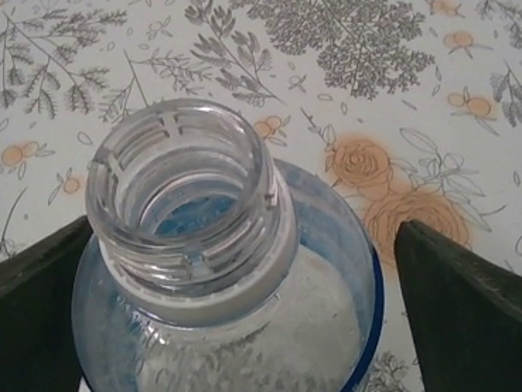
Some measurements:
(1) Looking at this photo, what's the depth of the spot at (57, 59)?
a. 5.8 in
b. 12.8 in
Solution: b
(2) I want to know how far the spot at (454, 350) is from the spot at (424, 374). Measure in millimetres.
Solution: 23 mm
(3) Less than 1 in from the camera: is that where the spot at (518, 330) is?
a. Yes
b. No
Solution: b
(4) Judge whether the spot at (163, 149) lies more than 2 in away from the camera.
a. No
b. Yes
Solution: b
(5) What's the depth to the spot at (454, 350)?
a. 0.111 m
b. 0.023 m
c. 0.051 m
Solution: a
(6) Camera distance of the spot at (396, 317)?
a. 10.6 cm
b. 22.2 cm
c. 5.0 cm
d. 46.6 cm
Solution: b
